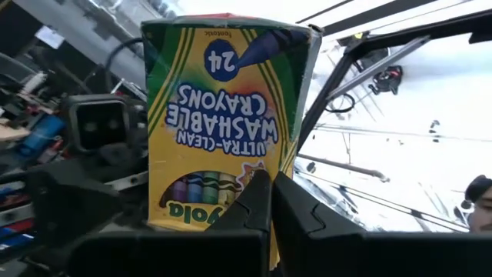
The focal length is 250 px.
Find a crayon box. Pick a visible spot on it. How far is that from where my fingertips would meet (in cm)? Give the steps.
Where the fingertips would meet: pixel (271, 184), depth ≈ 11.0 cm
Crayon box: pixel (229, 62), depth ≈ 10.1 cm
Ahead = object depth − fingertip depth = 10.1 − 11.0 = -0.9 cm
Right of the fingertips ≈ -1.8 cm
Down from the fingertips ≈ -5.1 cm
Straight-line distance = √(ahead² + right² + down²) = √((-0.9)² + (-1.8)² + (-5.1)²) = 5.5 cm
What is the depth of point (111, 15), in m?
3.786
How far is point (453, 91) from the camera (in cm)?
234.6
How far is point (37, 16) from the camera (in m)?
3.379
